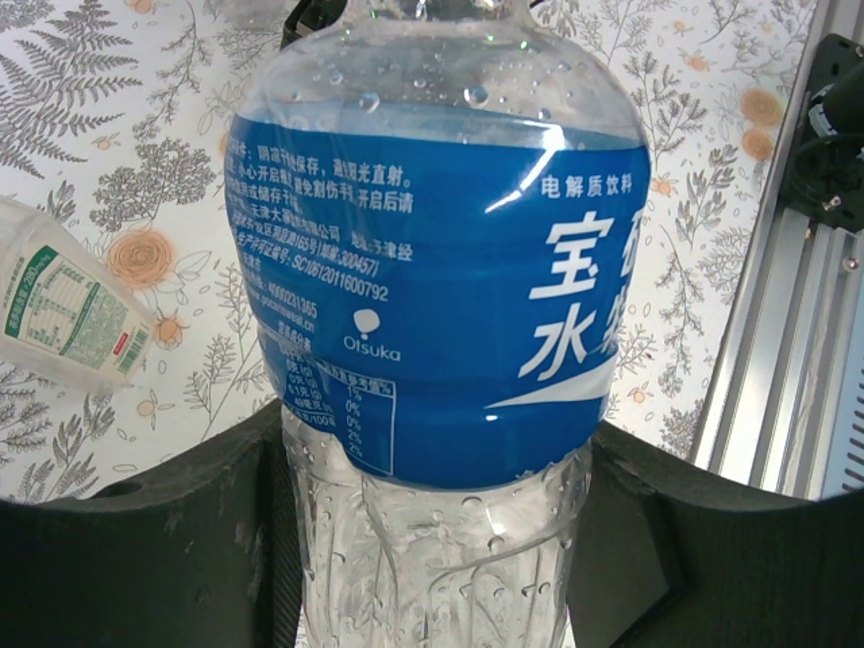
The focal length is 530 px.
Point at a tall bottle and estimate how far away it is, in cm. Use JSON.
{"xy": [439, 172], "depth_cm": 5.8}
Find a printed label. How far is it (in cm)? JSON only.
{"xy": [436, 284], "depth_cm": 6.2}
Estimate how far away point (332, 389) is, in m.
0.075
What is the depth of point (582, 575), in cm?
10.1
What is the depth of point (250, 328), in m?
0.335
